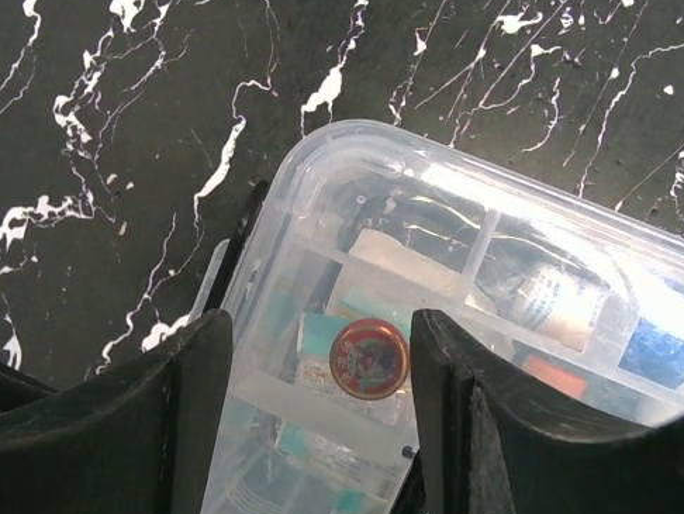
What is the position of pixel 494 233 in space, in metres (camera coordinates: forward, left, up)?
(0.153, -0.042, 0.007)

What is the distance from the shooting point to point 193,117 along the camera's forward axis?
11.78 inches

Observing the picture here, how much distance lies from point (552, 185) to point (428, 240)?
0.475ft

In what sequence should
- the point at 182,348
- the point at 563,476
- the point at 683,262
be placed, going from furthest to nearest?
the point at 683,262
the point at 182,348
the point at 563,476

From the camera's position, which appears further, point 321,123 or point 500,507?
point 321,123

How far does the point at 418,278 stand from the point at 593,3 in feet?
0.656

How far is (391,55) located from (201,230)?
0.136 meters

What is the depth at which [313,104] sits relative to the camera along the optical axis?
0.951ft

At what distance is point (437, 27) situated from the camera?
0.280 m

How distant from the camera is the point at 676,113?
10.42 inches

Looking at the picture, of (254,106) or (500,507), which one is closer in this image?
(500,507)

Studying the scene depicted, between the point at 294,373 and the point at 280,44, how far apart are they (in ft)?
0.645

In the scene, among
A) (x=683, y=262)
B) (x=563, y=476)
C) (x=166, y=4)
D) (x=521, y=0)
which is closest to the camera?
(x=563, y=476)

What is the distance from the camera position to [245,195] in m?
0.296

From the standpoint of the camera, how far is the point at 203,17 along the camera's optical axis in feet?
0.975

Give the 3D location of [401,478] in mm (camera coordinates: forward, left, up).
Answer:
(156, -17, -62)

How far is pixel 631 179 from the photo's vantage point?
0.880ft

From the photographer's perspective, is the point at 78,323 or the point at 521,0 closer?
the point at 521,0

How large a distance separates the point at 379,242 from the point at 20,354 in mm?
258

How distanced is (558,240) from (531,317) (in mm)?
22

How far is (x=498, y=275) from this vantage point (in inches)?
6.04

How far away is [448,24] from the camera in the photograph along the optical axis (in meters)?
0.279

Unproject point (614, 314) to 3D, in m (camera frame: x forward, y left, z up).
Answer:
(0.147, -0.073, -0.016)
